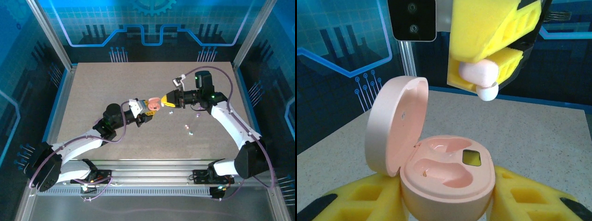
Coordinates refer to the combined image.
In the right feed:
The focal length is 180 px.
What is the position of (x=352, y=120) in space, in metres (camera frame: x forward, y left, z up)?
(0.647, 0.326, -0.033)

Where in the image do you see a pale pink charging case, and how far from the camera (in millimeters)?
(445,186), 69 millimeters

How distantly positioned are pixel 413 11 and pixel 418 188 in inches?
5.86

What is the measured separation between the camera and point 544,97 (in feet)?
2.101

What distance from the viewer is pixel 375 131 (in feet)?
0.206

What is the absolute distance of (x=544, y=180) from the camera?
0.360m

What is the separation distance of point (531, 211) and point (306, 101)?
619mm

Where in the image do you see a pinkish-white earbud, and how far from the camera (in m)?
[479, 74], 0.090 m

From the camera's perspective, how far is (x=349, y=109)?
63.0cm

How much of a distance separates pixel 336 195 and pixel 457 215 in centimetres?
4.4

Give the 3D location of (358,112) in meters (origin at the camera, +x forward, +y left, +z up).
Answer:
(0.666, 0.313, -0.007)

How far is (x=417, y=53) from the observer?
2.654ft

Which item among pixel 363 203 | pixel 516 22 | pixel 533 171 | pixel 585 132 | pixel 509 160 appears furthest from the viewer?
pixel 585 132

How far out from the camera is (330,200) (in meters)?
0.062

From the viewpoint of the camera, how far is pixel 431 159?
0.272 ft

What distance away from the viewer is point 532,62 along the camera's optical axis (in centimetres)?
60.5

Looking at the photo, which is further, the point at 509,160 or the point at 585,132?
the point at 585,132

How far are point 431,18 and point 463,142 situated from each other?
121 mm

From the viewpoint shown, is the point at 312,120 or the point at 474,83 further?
the point at 312,120
